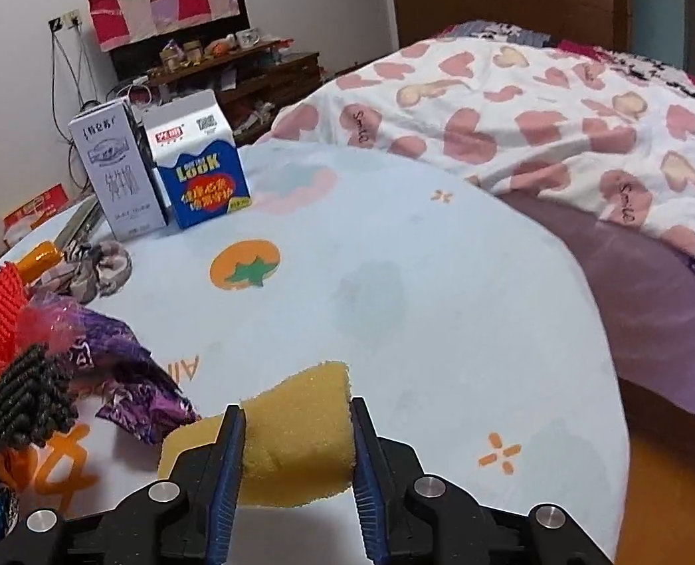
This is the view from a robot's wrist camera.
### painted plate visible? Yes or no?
no

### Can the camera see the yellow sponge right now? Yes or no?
yes

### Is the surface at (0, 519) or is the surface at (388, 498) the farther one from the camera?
the surface at (0, 519)

